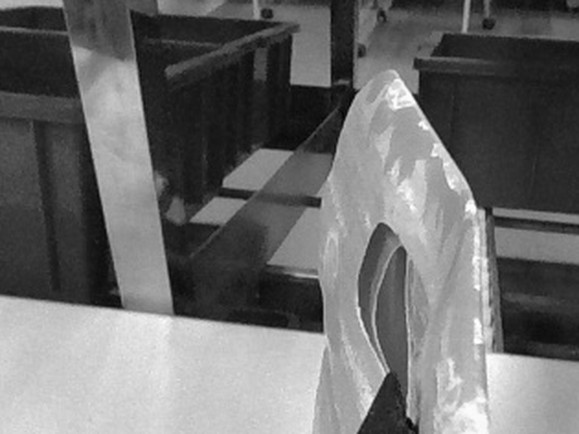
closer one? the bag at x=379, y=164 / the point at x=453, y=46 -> bag at x=379, y=164
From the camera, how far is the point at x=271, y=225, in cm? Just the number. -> 78.2
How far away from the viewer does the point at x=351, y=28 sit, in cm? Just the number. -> 108.9
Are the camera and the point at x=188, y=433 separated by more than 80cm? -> No.
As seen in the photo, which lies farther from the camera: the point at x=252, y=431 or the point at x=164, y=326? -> point at x=164, y=326
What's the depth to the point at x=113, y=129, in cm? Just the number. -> 43.2
